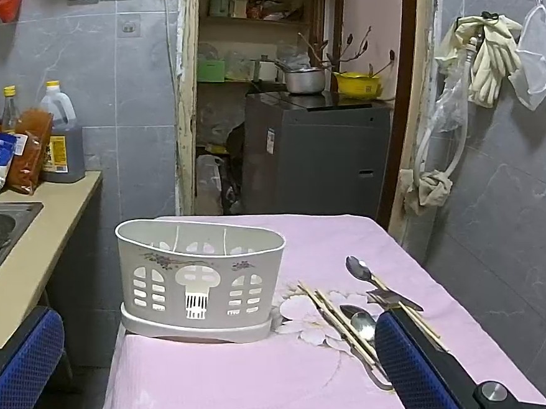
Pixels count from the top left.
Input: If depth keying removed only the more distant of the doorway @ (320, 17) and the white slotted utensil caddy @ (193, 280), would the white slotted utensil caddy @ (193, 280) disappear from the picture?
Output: no
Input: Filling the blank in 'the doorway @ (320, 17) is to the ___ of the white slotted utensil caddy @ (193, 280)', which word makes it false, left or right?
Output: left
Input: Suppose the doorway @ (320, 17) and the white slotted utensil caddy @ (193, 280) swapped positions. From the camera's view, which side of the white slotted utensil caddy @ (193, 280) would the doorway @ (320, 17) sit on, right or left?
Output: left
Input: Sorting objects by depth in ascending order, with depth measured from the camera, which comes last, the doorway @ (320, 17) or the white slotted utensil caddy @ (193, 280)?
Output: the doorway
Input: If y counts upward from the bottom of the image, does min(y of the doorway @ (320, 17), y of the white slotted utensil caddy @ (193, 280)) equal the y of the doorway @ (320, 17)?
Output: no
